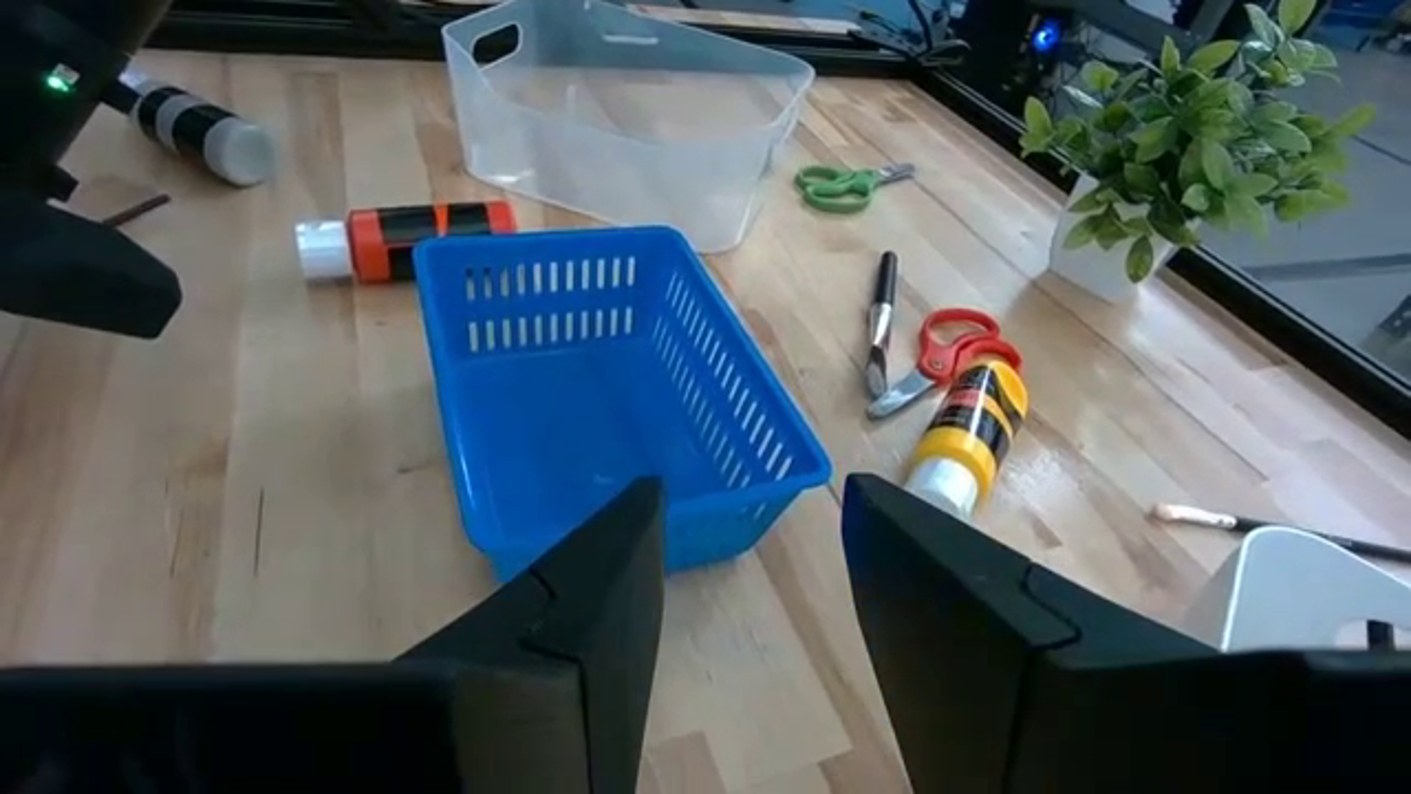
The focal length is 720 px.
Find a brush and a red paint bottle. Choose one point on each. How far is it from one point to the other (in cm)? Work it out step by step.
Brush: at (885, 294), depth ≈ 40.8 cm
Red paint bottle: at (360, 245), depth ≈ 32.9 cm
Difference across the image ≈ 26.2 cm
Depth difference = 40.8 - 32.9 = 7.9 cm
Distance = √(difference across the image² + depth difference²) = √(26.2² + 7.9²) = 27.4 cm
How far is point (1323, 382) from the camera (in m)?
0.44
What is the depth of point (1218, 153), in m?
0.37
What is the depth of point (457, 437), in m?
0.21
